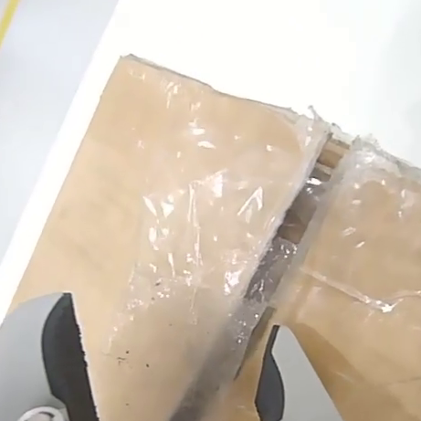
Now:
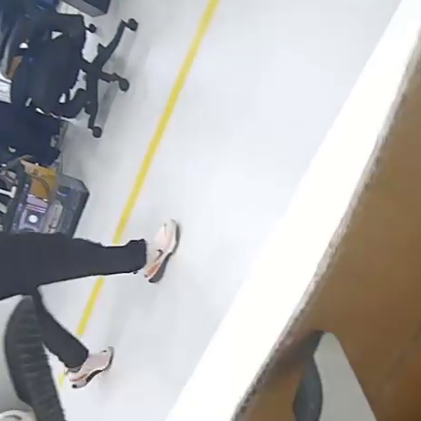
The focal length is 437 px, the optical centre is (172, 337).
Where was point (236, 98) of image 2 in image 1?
[51, 73]
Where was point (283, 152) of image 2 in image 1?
hidden
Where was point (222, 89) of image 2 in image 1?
[36, 62]
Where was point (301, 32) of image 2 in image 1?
[110, 13]
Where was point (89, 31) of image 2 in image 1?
out of view
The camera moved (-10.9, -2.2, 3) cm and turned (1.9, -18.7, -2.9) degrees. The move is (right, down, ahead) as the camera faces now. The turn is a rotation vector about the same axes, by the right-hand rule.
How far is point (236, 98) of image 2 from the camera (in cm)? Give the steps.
In image 1: (51, 73)
Lens distortion: too large to triangulate
Depth by eye: about 160.5 cm
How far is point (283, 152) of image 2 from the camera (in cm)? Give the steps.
In image 1: hidden, so can't triangulate
Depth by eye: about 137.4 cm
